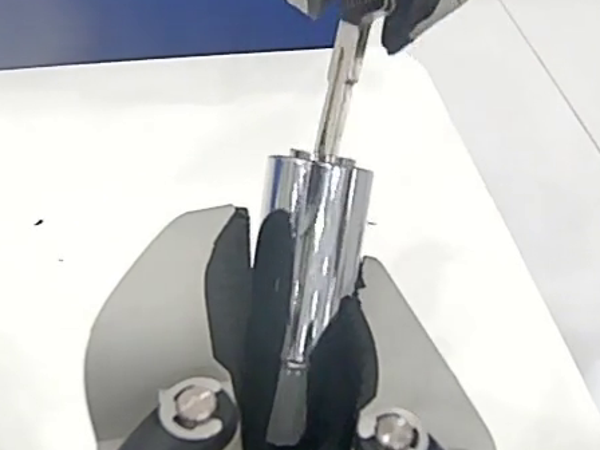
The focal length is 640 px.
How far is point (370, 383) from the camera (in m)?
0.097
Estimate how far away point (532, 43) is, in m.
1.728
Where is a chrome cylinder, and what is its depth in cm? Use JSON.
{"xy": [327, 194], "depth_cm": 11.2}
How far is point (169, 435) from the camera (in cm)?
8.2
